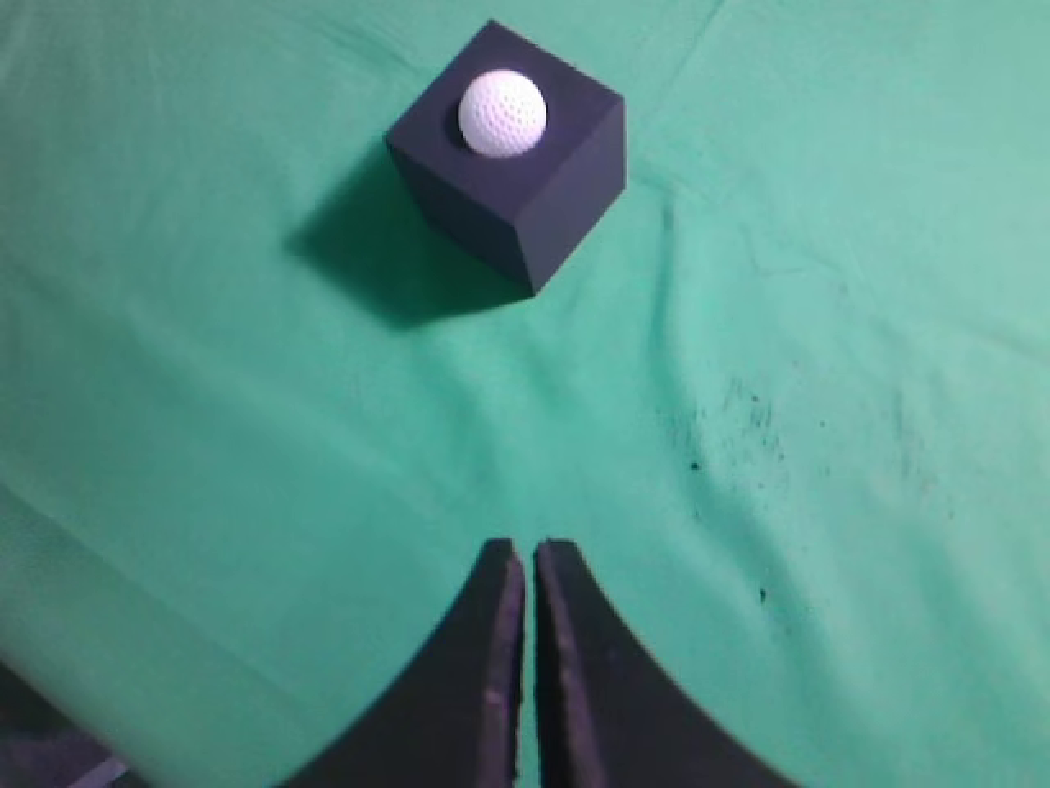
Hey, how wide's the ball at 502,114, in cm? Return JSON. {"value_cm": 4.0}
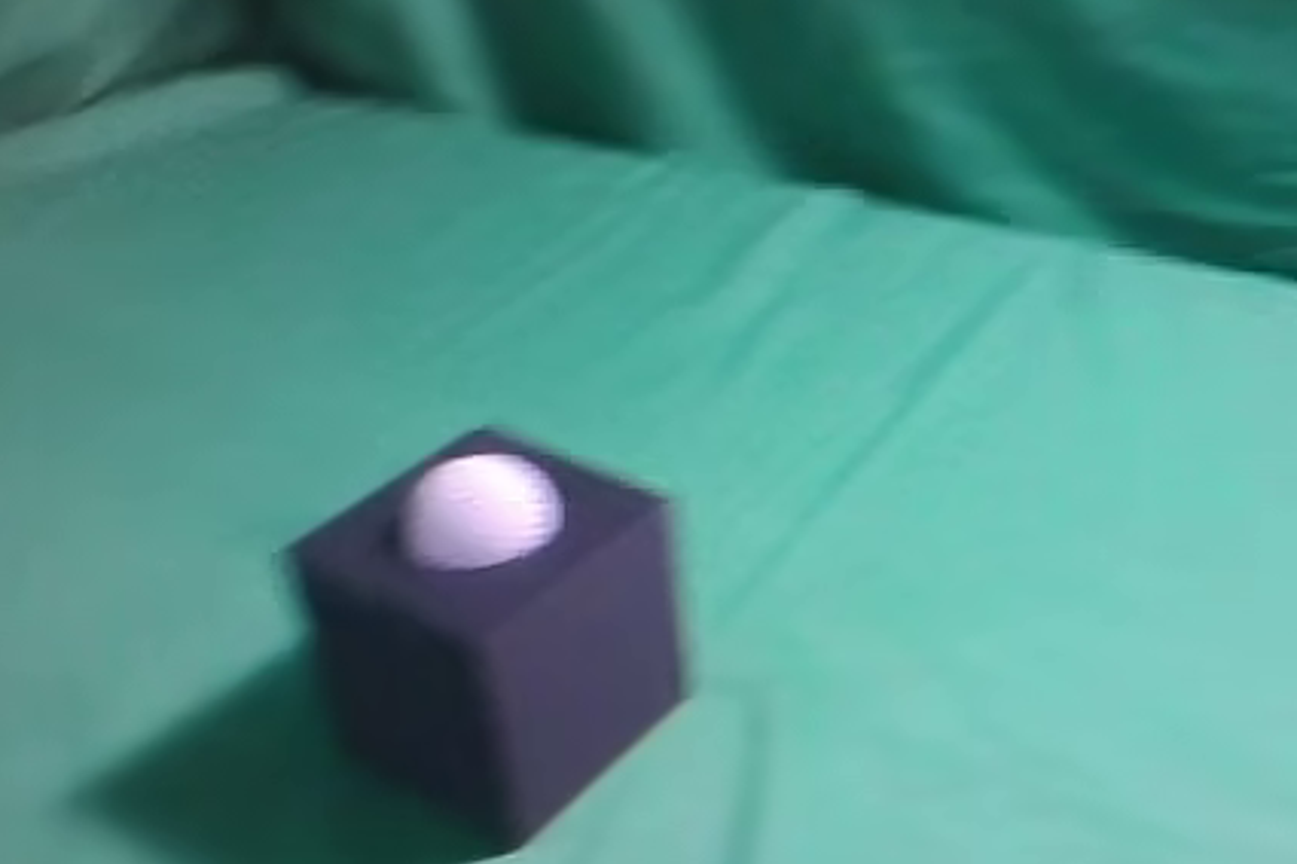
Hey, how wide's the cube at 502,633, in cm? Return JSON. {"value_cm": 12.0}
